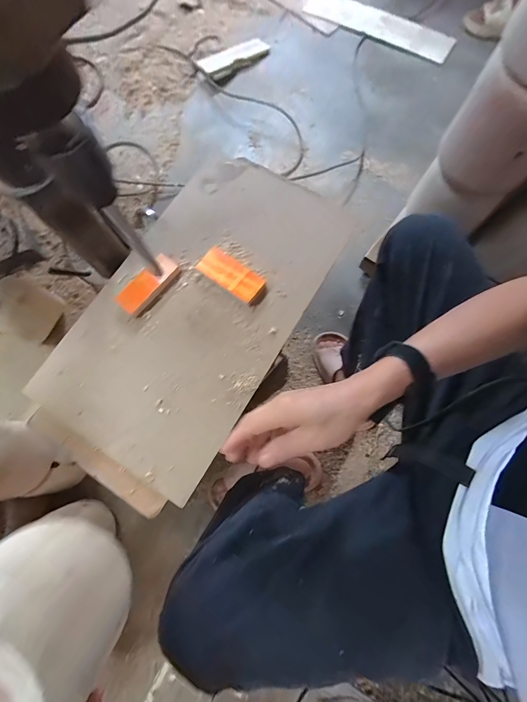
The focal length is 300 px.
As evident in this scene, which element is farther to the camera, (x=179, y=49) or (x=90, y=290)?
(x=179, y=49)

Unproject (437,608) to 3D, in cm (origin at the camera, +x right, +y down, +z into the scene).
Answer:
(17.7, 26.2, 30.8)

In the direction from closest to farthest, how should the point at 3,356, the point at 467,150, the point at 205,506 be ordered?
the point at 467,150 < the point at 205,506 < the point at 3,356

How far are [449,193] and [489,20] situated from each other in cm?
108.3

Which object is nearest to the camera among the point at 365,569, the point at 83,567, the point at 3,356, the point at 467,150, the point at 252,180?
the point at 83,567

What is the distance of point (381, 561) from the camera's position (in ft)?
1.101

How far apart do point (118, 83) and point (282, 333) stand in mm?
1263

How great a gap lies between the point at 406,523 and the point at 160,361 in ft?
1.292

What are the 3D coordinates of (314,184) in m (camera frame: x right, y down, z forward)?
(0.150, -0.495, 0.900)

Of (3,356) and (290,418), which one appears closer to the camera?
(290,418)

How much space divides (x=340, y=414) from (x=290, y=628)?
0.710 ft

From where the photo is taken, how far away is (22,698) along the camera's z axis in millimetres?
177

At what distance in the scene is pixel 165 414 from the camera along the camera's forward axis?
0.457m

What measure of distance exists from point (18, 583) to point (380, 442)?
2.228 ft

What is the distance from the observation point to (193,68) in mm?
1083

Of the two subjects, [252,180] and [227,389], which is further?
[252,180]

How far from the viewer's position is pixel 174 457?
1.448ft

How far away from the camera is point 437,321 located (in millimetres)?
313

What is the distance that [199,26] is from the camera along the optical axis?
1207mm

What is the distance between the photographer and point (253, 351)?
0.473m

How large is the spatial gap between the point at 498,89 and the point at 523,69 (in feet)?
0.330

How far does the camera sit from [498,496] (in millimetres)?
275

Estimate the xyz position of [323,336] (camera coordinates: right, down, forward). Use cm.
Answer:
(15.5, -3.7, 78.6)
